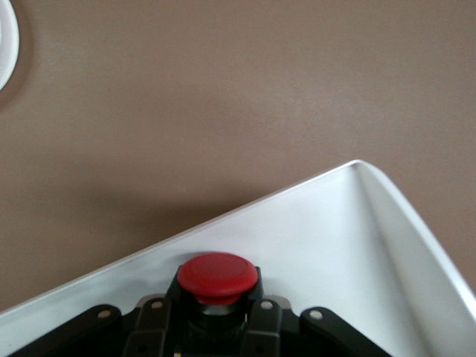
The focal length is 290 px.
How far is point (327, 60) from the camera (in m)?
0.303
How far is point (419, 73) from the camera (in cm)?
30.4
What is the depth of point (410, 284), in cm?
16.0
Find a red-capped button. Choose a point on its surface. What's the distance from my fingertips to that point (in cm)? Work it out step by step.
Where the fingertips would meet: pixel (220, 284), depth ≈ 16.4 cm
Red-capped button: pixel (217, 278), depth ≈ 13.2 cm
Forward = object depth − fingertip depth = 13.2 − 16.4 = -3.2 cm
Right of the fingertips ≈ 0.1 cm
Down from the fingertips ≈ -1.4 cm
Total distance = √(forward² + right² + down²) = √((-3.2)² + 0.1² + (-1.4)²) = 3.5 cm
